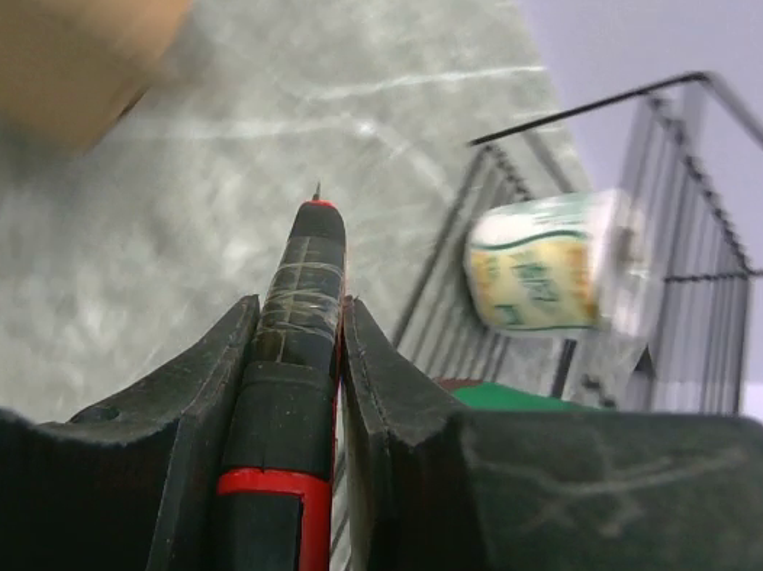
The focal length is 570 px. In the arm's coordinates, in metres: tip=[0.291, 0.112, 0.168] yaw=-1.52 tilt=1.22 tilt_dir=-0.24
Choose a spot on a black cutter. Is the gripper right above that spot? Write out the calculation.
Black cutter: pixel (300, 280)
Where the gripper would land: (299, 311)
Error right in the image ≈ -0.005 m
Error up in the image ≈ 0.007 m
Image right, in the arm's axes = (cos(yaw), sin(yaw)) = (cos(-1.52), sin(-1.52)) = (0.051, -0.999)
Image up, in the arm's axes = (-sin(yaw), cos(yaw)) = (0.999, 0.051)
Move = error right × image right + error up × image up = -0.005 × (0.051, -0.999) + 0.007 × (0.999, 0.051) = (0.007, 0.005) m
Target = tip + move = (0.291, 0.112) + (0.007, 0.005) = (0.298, 0.117) m
Distance to move = √(0.007² + 0.005²) = 0.009 m
Lined up (within 0.02 m)? 0.009 < 0.02, so yes
